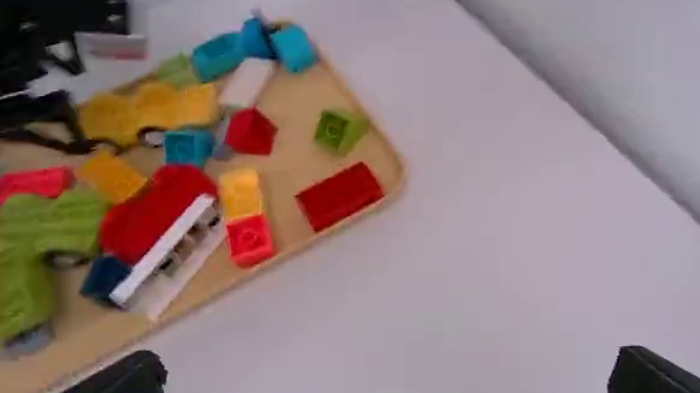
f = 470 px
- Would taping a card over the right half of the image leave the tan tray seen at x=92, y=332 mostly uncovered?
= yes
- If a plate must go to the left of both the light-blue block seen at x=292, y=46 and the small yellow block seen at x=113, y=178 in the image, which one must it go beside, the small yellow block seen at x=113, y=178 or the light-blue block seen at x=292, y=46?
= the small yellow block
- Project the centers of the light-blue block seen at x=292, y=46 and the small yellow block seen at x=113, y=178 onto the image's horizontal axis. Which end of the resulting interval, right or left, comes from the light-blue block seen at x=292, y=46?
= right
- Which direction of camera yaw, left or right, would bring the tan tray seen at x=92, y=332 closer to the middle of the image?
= left
